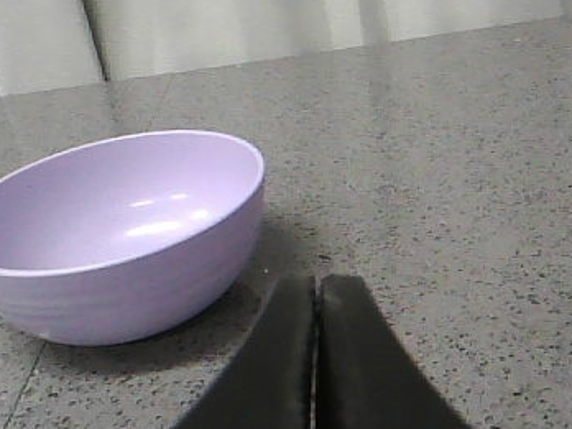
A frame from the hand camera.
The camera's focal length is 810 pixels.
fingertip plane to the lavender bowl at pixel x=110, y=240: 25.2 centimetres
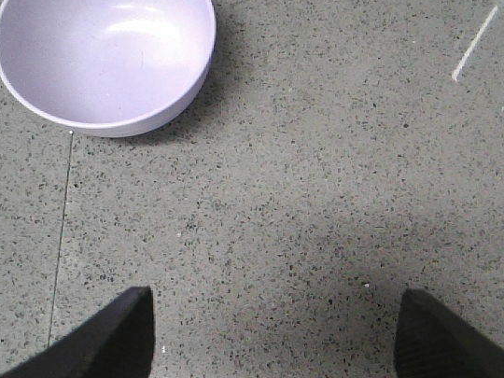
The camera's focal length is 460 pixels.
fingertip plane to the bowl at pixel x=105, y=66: 24.3 centimetres
